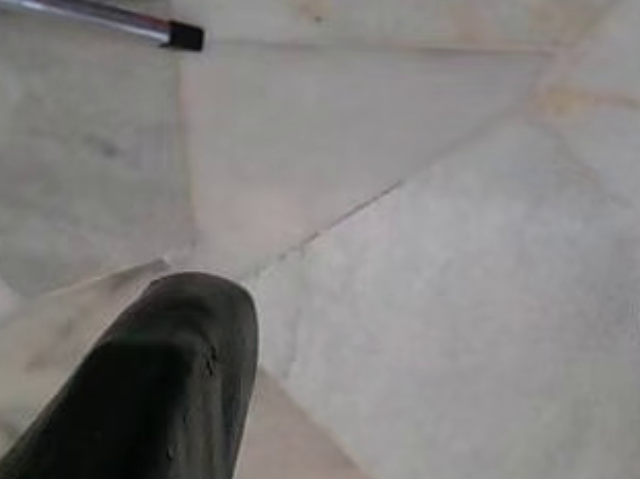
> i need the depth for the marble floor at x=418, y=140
0.716 m
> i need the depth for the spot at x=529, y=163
0.683 m
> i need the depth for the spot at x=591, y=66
0.666 m
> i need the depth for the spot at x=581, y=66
0.669 m
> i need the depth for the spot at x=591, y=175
0.666 m
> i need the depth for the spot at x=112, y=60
0.828 m
